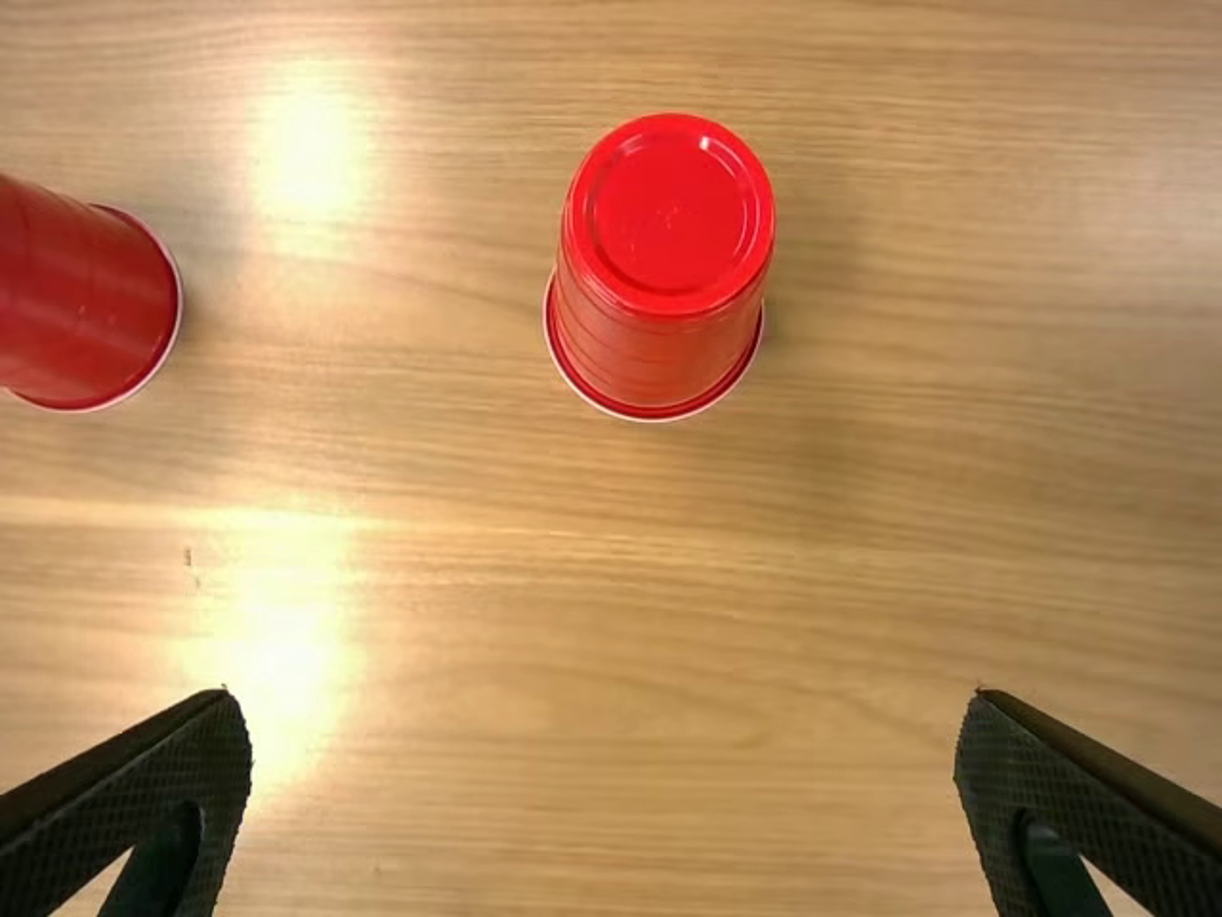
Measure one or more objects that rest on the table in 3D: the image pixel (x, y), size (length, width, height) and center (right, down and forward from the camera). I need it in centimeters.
1. red plastic cup: [653, 302]; [7.7, 7.6, 11.5]; [1.8, -5.6, 27.4] cm

